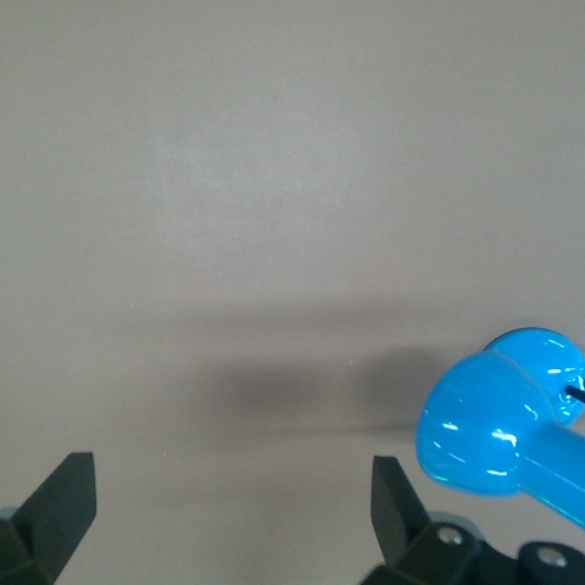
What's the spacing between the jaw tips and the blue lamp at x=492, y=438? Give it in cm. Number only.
24.1
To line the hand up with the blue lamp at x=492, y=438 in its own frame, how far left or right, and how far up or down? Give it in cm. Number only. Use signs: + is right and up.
17.0, -6.1
